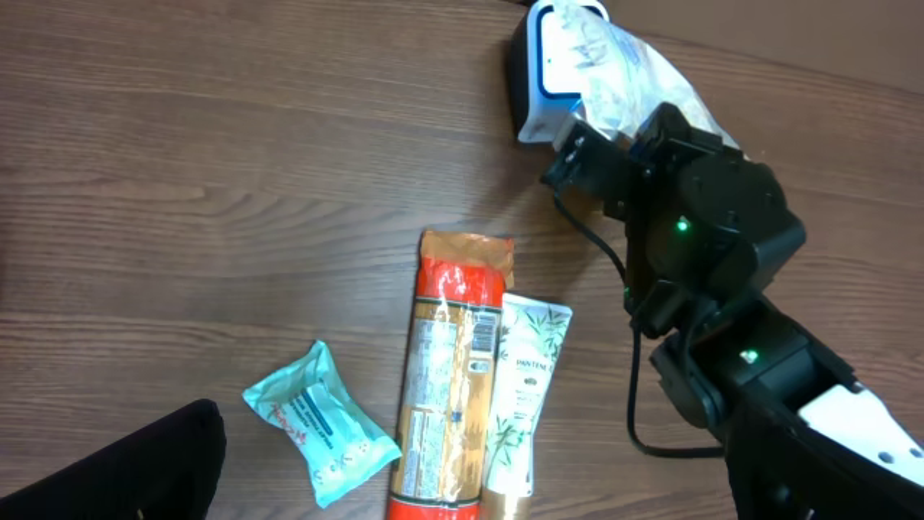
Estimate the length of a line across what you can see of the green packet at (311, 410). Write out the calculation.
Physical size ≈ 12.3 cm
Edge pixels: (283, 369), (362, 481)
Size in pixels = √((362 - 283)² + (481 - 369)²) = 137 px
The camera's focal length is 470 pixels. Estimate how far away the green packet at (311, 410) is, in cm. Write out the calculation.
Depth = focal length × physical size / size in pixels = 470 × 12.3 / 137 = 42.2 cm
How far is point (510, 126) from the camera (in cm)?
52.1
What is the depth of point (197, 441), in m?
0.089
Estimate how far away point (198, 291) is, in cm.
42.7
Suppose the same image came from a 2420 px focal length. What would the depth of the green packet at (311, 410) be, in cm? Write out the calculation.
Depth = focal length × physical size / size in pixels = 2420 × 12.3 / 137 = 217.3 cm
